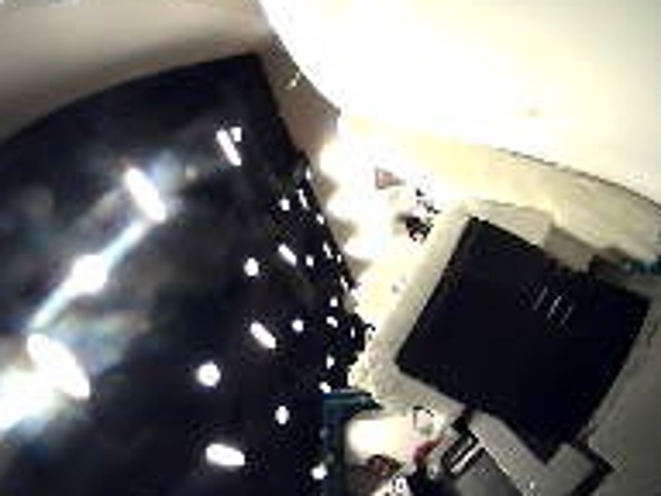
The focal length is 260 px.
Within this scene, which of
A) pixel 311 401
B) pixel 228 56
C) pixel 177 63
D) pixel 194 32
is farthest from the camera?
pixel 311 401

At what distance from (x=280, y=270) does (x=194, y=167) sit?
237.5cm

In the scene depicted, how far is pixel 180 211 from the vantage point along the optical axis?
316.3 centimetres

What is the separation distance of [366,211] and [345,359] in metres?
3.780

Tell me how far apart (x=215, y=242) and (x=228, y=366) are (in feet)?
5.688

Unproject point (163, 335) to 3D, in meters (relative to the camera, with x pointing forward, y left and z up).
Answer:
(2.765, 1.922, -1.062)

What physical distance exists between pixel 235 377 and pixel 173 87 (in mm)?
4090

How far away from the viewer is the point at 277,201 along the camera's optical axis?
505.1 cm

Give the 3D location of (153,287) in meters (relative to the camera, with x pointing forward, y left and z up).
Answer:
(2.734, 2.006, -0.515)

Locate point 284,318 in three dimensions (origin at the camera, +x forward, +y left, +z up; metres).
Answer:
(4.799, 0.851, -1.285)

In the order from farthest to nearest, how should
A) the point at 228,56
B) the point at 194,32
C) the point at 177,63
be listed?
the point at 228,56
the point at 177,63
the point at 194,32

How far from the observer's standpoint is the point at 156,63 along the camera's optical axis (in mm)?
2271

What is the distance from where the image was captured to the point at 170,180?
3026 millimetres

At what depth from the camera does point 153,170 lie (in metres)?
2.797

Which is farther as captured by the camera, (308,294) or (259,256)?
(308,294)

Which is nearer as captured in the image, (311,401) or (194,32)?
(194,32)

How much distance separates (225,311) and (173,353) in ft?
3.225

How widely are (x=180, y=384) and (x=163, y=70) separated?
3875mm

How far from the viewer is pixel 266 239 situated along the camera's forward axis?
15.458ft

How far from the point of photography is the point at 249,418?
11.663ft

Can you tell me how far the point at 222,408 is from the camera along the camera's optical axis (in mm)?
3202

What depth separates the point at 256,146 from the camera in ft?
15.112

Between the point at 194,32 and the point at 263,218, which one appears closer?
the point at 194,32
